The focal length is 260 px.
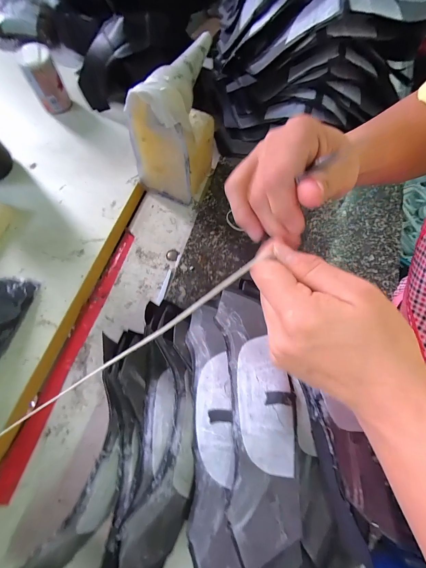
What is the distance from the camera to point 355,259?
48.3 centimetres

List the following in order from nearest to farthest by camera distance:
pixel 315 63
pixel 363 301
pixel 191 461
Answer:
pixel 363 301 < pixel 191 461 < pixel 315 63

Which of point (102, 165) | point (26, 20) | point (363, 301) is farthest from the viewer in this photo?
point (26, 20)

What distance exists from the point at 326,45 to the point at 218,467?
57.8cm

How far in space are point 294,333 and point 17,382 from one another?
44.5 cm

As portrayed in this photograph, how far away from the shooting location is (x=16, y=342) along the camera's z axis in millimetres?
424

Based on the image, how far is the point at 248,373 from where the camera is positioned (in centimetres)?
30.8

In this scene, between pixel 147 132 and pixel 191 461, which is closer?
pixel 191 461

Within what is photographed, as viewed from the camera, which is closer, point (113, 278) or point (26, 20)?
point (113, 278)

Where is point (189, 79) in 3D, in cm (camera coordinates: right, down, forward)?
(-3.4, -30.1, 39.0)

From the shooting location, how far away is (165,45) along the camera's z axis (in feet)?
1.575

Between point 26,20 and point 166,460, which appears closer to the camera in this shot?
point 166,460

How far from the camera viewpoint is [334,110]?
466 millimetres

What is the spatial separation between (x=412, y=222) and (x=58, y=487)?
1006mm

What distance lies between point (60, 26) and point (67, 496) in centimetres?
99.5

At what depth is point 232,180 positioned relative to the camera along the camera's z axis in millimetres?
189

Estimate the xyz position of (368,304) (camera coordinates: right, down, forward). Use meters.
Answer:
(0.076, 0.010, 0.130)

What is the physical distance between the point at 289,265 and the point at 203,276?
1.026 feet

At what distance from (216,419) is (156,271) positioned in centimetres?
27.6

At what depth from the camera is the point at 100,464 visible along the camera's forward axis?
30.0 centimetres

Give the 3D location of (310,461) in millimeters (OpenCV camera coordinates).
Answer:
(110, 202, 301)

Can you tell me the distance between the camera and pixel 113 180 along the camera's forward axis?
20.87 inches

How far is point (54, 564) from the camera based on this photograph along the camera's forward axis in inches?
12.08
